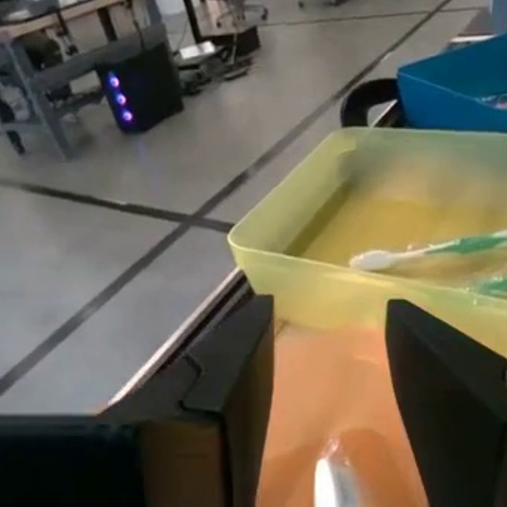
After spinning the image a half circle, would the yellow bin located at (393, 189) lie left or right of centre?
Answer: left
To centre the yellow bin located at (393, 189) in the photo, should the yellow bin located at (393, 189) be slid left or right, as seen from the camera?
Answer: left
